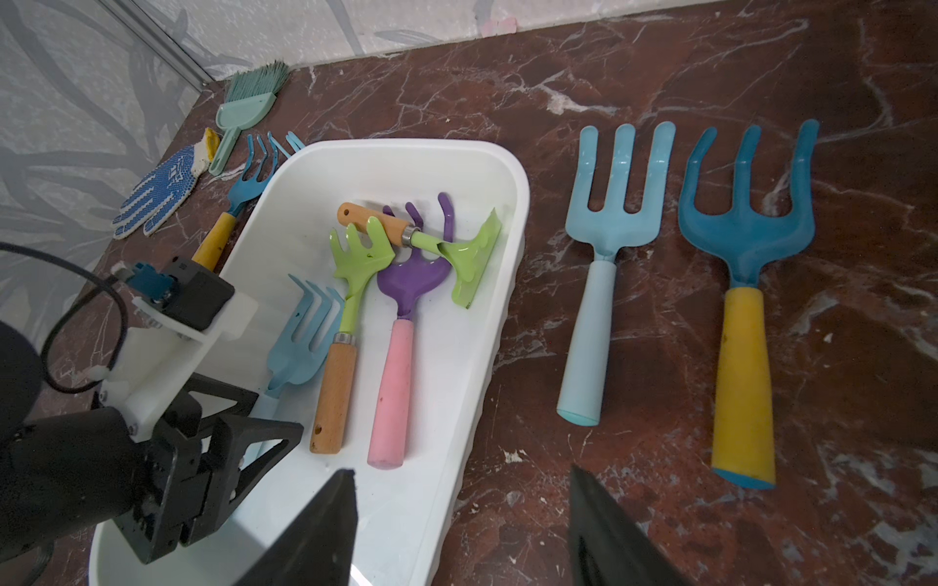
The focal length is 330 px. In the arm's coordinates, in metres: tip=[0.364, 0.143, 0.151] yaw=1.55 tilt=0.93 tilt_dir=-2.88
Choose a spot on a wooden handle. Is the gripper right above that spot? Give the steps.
Wooden handle: pixel (340, 363)
Spot straight below the gripper: (534, 466)
Error right in the image ≈ -0.147 m
Error up in the image ≈ 0.068 m
Image right, in the arm's axes = (cos(yaw), sin(yaw)) = (cos(1.55), sin(1.55)) = (0.021, 1.000)
Image up, in the arm's axes = (-sin(yaw), cos(yaw)) = (-1.000, 0.021)
Move = error right × image right + error up × image up = -0.147 × (0.021, 1.000) + 0.068 × (-1.000, 0.021) = (-0.071, -0.146) m
Goal = tip + move = (0.364, 0.143) + (-0.071, -0.146) = (0.293, -0.003) m
Length of the move = √((-0.071)² + (-0.146)²) = 0.162 m
Lined up (within 0.02 m)? 0.162 ≥ 0.02, so no
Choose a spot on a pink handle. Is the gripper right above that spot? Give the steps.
Pink handle: pixel (389, 432)
Spot straight below the gripper: (534, 466)
Error right in the image ≈ -0.095 m
Error up in the image ≈ 0.018 m
Image right, in the arm's axes = (cos(yaw), sin(yaw)) = (cos(1.55), sin(1.55)) = (0.021, 1.000)
Image up, in the arm's axes = (-sin(yaw), cos(yaw)) = (-1.000, 0.021)
Move = error right × image right + error up × image up = -0.095 × (0.021, 1.000) + 0.018 × (-1.000, 0.021) = (-0.020, -0.095) m
Goal = tip + move = (0.364, 0.143) + (-0.020, -0.095) = (0.344, 0.048) m
Length of the move = √((-0.020)² + (-0.095)²) = 0.097 m
Lined up (within 0.02 m)? 0.097 ≥ 0.02, so no
